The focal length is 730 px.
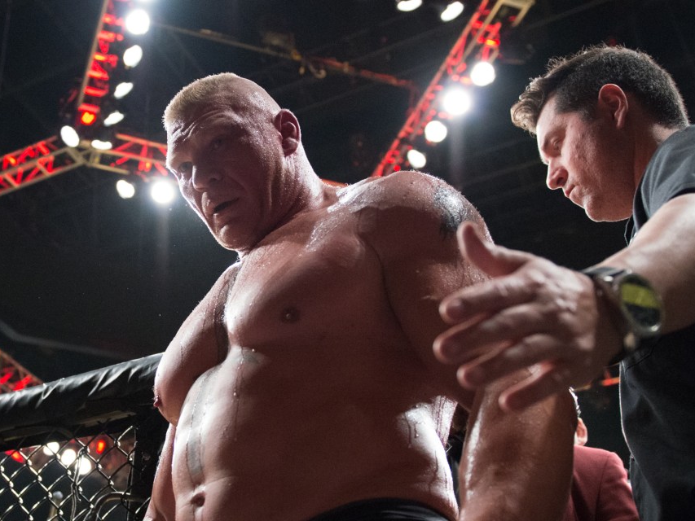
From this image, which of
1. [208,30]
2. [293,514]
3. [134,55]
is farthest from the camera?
[208,30]

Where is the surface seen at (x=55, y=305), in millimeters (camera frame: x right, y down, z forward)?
(-4100, 636, 10278)

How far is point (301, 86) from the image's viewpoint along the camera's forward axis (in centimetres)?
820

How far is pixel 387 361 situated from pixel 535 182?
24.0 feet

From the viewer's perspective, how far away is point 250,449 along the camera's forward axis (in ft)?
3.97

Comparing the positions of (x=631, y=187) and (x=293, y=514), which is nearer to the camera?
(x=293, y=514)

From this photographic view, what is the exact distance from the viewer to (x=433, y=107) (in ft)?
21.9

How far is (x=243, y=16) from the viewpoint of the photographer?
8.22 m

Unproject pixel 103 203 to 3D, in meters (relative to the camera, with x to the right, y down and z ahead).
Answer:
(-3.48, -0.81, 10.45)

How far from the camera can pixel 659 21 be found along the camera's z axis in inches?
285

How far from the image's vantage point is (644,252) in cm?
83

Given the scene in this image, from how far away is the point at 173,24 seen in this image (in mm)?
8416

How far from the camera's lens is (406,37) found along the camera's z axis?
779cm

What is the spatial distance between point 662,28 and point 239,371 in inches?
286

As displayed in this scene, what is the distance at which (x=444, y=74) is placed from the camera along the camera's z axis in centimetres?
642

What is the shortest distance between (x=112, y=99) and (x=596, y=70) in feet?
19.0

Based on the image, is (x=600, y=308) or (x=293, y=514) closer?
(x=600, y=308)

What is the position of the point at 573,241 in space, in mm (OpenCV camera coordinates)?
(2681, -227, 8677)

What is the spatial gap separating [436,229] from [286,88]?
756cm

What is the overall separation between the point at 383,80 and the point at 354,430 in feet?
21.8

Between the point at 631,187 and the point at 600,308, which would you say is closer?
the point at 600,308

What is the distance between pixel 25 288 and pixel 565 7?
7756 millimetres

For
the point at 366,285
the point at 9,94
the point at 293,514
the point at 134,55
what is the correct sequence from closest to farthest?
the point at 293,514
the point at 366,285
the point at 134,55
the point at 9,94
